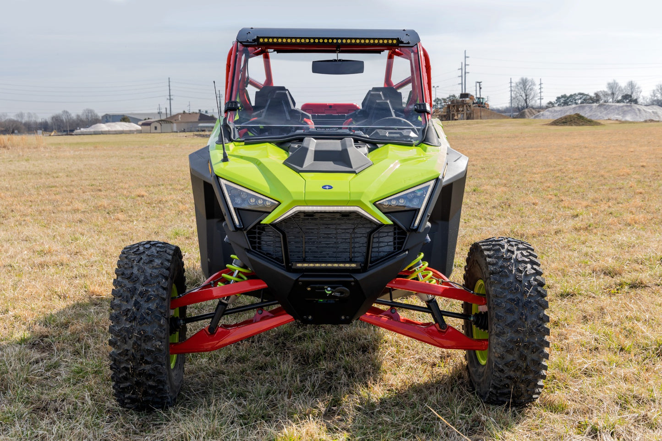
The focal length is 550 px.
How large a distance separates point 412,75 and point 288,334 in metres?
2.30

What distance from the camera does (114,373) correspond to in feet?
10.0

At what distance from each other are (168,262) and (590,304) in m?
3.60

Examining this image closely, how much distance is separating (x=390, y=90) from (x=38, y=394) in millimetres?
3260

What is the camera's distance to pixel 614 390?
3340 millimetres

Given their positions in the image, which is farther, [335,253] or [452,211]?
[452,211]

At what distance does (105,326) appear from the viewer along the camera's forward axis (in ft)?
14.6

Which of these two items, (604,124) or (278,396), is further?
(604,124)

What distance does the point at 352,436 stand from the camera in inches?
119

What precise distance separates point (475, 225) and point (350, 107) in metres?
4.07

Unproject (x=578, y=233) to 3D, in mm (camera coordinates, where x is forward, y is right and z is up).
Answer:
(7156, 3236, -174)

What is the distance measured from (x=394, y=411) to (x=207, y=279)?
151 centimetres

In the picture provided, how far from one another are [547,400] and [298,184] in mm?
1970

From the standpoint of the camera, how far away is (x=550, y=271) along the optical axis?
569 cm

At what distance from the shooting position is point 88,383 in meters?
3.54

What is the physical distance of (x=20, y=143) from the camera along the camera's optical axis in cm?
2697

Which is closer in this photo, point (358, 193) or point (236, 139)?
point (358, 193)

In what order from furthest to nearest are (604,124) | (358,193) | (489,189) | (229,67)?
(604,124) > (489,189) > (229,67) > (358,193)

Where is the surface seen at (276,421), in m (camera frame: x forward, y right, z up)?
(3.15, -0.32, -1.16)

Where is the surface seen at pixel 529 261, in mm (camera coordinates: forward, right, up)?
(3184, 1157, -240)

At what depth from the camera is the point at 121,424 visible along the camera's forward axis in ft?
10.2

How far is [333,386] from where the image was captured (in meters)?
3.58

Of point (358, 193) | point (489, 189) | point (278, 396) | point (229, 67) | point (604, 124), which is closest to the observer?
point (358, 193)
